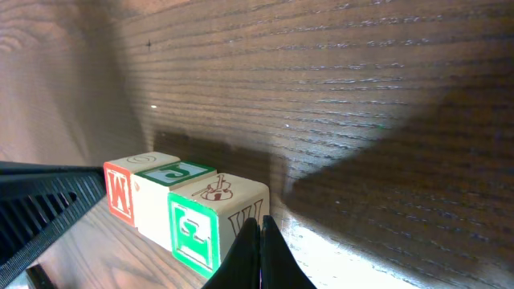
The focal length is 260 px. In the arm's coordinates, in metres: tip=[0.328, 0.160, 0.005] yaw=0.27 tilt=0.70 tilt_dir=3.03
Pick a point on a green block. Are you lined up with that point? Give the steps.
Green block: pixel (193, 231)
Spot straight below the gripper: (280, 221)
Error right in the picture ≈ -0.019 m
Error up in the picture ≈ 0.001 m
Picture right, in the arm's axes = (cos(yaw), sin(yaw)) = (cos(0.27), sin(0.27)) = (0.964, 0.267)
Picture up, in the arm's axes = (-sin(yaw), cos(yaw)) = (-0.267, 0.964)
Move = error right * picture right + error up * picture up = -0.019 * (0.964, 0.267) + 0.001 * (-0.267, 0.964) = (-0.019, -0.004) m
Target = tip + move = (0.328, 0.160) + (-0.019, -0.004) = (0.309, 0.156) m
Distance to move = sqrt((-0.019)^2 + (-0.004)^2) = 0.019 m
Lined up (within 0.02 m)? 0.019 < 0.02, so yes
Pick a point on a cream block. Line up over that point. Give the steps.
Cream block: pixel (150, 210)
Spot straight below the gripper: (280, 221)
Error right in the picture ≈ -0.047 m
Error up in the picture ≈ 0.002 m
Picture right, in the arm's axes = (cos(yaw), sin(yaw)) = (cos(0.27), sin(0.27)) = (0.964, 0.267)
Picture up, in the arm's axes = (-sin(yaw), cos(yaw)) = (-0.267, 0.964)
Move = error right * picture right + error up * picture up = -0.047 * (0.964, 0.267) + 0.002 * (-0.267, 0.964) = (-0.046, -0.011) m
Target = tip + move = (0.328, 0.160) + (-0.046, -0.011) = (0.282, 0.149) m
Distance to move = sqrt((-0.046)^2 + (-0.011)^2) = 0.047 m
Lined up before the move (within 0.02 m)? 0.047 >= 0.02, so no
